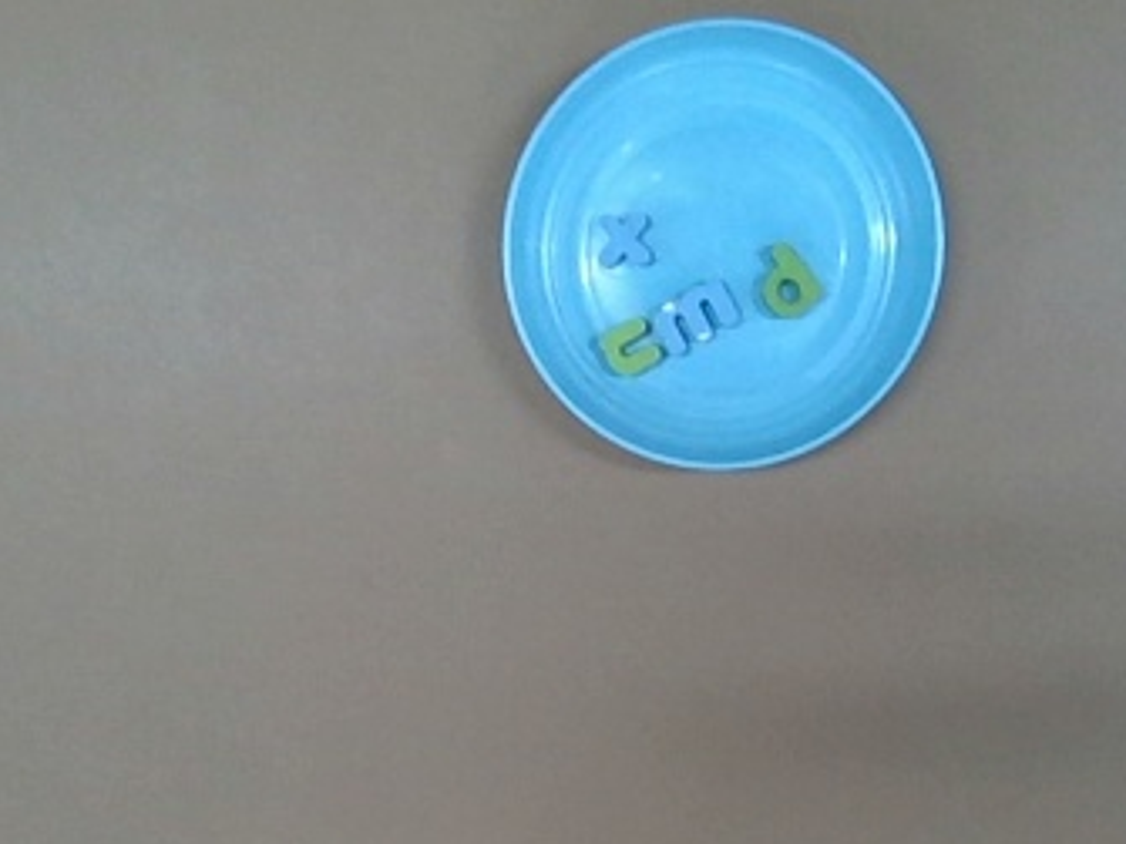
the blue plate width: 19.9 cm
